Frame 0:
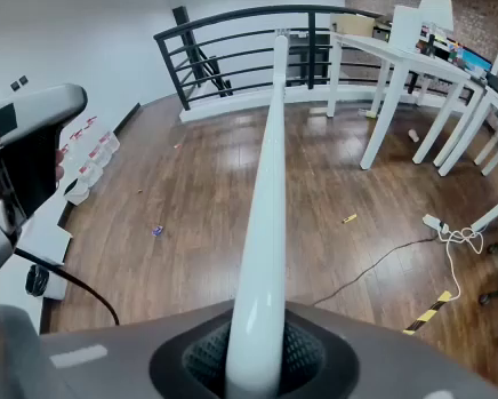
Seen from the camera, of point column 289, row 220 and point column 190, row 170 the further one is point column 190, row 170.
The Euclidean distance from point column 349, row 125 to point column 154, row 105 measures 10.0 ft.
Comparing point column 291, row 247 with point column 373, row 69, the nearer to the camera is point column 291, row 247.
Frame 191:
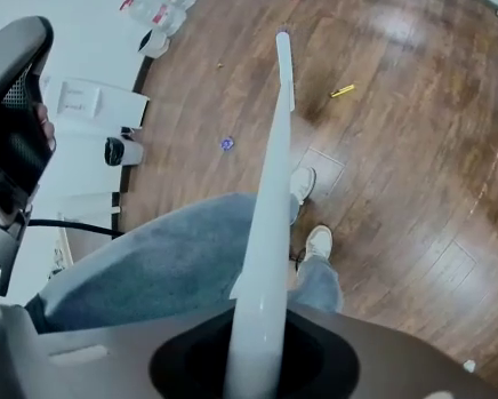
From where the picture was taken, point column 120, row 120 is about 4.2 ft away.
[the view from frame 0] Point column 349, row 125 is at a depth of 4.6 ft.
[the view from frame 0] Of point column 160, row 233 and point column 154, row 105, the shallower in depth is point column 160, row 233.
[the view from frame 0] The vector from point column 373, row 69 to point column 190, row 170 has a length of 18.3 ft.
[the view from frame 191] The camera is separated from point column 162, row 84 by 4.1 ft.
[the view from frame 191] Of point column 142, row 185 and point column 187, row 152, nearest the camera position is point column 187, row 152.
